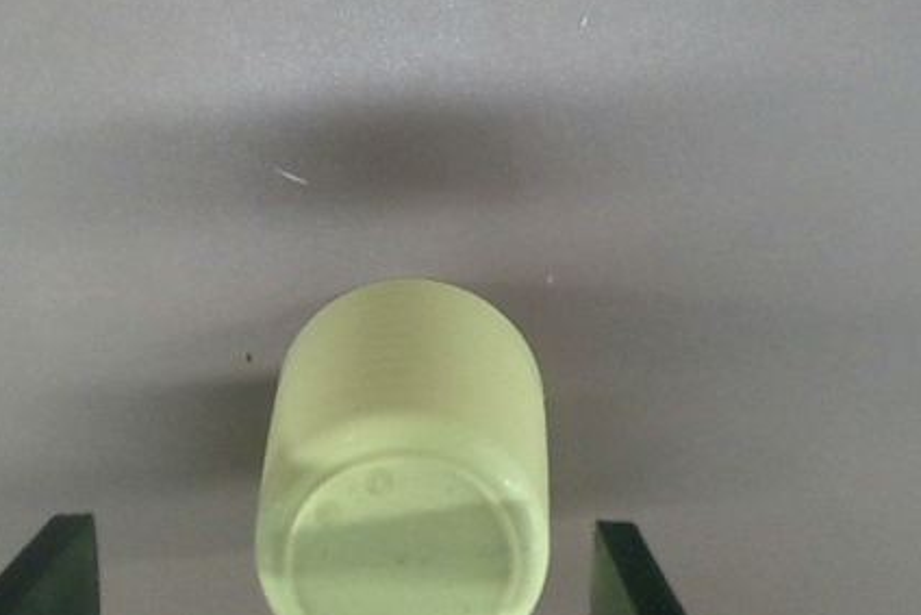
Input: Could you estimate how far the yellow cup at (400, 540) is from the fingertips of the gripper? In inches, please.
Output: About 0.5 in.
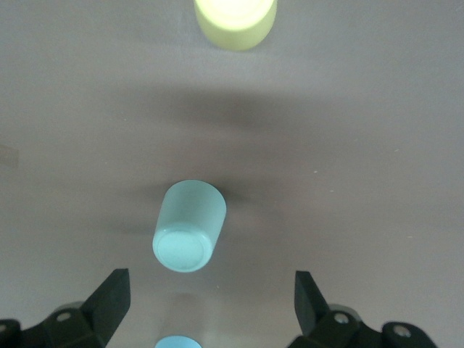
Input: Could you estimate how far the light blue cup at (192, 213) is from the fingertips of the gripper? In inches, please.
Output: About 4.4 in.
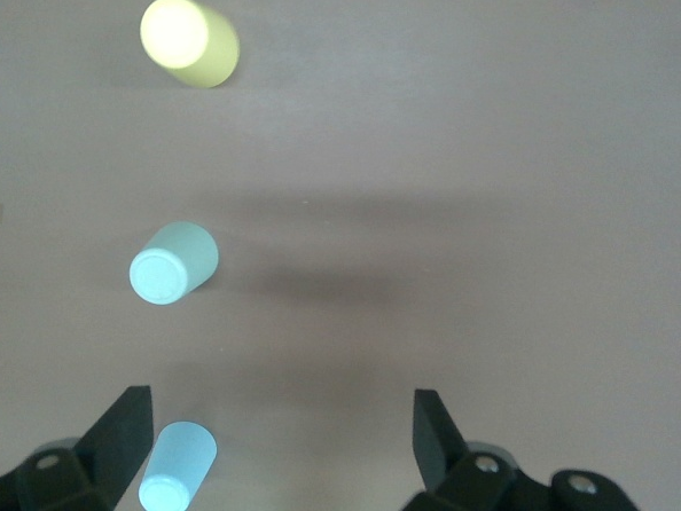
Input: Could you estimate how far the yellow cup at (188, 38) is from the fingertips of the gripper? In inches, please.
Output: About 12.5 in.
